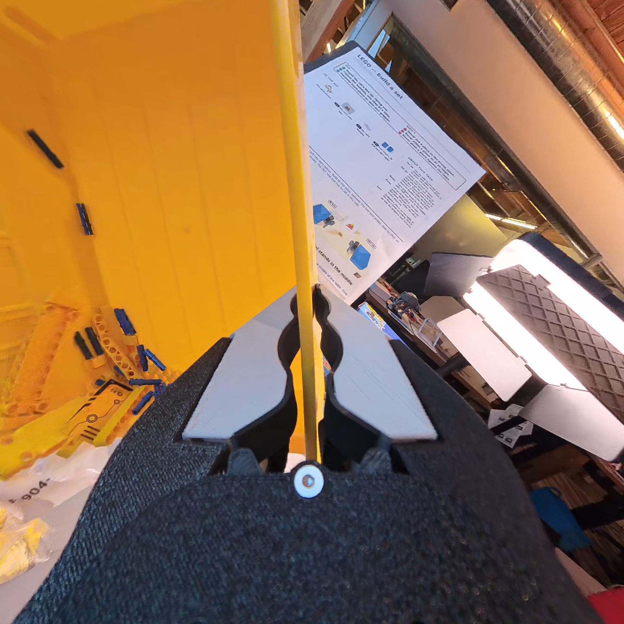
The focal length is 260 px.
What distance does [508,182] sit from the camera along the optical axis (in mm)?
3515

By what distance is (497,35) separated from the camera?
259.7 centimetres

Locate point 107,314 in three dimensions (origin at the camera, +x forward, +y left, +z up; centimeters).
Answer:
(21.8, 17.1, -0.2)

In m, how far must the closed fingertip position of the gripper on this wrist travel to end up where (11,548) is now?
0.25

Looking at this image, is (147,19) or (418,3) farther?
(418,3)

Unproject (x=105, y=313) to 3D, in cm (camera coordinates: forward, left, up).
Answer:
(21.7, 17.1, -0.1)

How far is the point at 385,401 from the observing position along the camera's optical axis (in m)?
0.07

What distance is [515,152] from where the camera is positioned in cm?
294.3

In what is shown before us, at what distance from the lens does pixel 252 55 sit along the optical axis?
160 mm

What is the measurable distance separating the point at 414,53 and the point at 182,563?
13.997 feet

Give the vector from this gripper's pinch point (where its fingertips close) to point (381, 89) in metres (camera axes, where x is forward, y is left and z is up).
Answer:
(0.249, -0.106, 0.327)

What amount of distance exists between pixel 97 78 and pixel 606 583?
5076mm

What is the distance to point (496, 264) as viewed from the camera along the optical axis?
329 mm

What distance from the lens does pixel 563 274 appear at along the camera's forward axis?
267 millimetres

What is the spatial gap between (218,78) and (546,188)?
4.17 m

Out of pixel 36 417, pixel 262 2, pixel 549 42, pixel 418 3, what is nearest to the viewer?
pixel 262 2

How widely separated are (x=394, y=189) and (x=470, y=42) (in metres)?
3.77

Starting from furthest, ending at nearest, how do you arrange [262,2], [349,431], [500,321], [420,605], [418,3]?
[418,3], [500,321], [262,2], [349,431], [420,605]

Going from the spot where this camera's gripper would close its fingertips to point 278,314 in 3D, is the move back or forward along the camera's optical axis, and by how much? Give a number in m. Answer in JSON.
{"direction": "back", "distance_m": 0.044}

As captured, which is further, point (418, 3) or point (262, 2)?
point (418, 3)

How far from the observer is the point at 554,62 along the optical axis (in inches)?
79.05

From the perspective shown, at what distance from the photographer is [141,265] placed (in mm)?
208

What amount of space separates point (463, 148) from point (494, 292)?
0.929 feet

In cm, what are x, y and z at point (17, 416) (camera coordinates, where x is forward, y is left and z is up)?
(17.0, 19.2, -6.8)

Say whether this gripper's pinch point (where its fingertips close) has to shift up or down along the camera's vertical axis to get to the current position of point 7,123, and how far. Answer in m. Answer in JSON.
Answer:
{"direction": "up", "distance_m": 0.104}

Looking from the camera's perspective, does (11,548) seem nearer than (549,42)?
Yes

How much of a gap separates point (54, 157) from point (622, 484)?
3732mm
